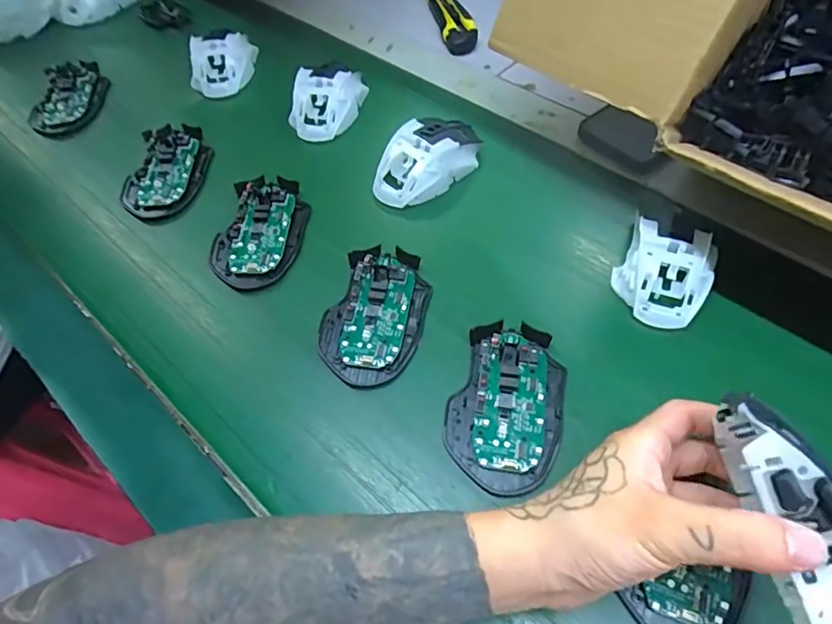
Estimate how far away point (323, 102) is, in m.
0.521
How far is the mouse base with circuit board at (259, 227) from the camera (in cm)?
45.1
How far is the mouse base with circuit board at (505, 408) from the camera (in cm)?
34.9
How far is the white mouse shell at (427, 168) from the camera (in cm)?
47.7
